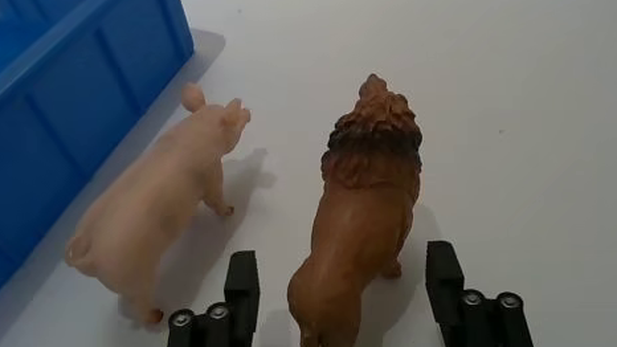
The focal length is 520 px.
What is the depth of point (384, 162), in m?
0.171
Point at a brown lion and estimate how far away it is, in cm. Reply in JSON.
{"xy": [364, 196], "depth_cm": 16.8}
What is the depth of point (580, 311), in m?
0.186
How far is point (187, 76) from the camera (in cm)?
30.0
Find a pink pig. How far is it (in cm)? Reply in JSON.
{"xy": [156, 211], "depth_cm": 17.9}
